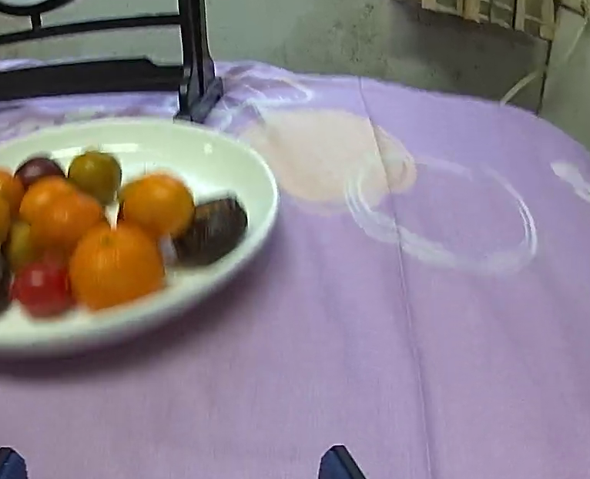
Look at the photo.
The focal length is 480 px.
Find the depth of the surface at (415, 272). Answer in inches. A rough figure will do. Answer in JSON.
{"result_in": 11}
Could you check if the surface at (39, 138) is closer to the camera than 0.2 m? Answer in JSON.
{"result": false}
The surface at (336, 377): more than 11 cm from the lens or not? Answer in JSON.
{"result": true}
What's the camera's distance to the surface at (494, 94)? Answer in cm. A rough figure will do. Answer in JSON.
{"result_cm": 103}
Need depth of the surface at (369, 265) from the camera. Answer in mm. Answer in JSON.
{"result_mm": 277}
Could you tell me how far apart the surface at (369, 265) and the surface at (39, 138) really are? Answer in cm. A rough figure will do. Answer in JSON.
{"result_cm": 28}
